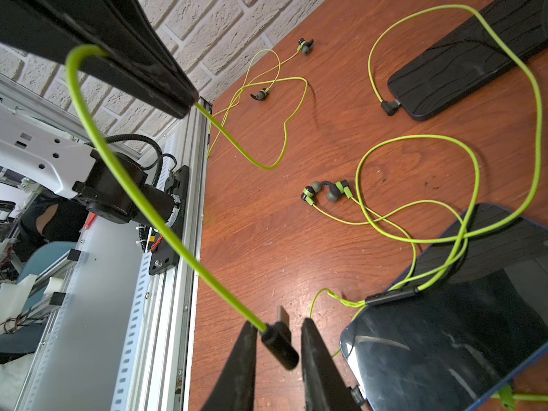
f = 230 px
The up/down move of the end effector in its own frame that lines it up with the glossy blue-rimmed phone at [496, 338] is 3 centimetres down.
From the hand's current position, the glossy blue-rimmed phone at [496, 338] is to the right.
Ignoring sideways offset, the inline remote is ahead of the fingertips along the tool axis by 5 centimetres.
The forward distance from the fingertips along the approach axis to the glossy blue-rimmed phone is 2 centimetres.
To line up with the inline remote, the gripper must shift right.
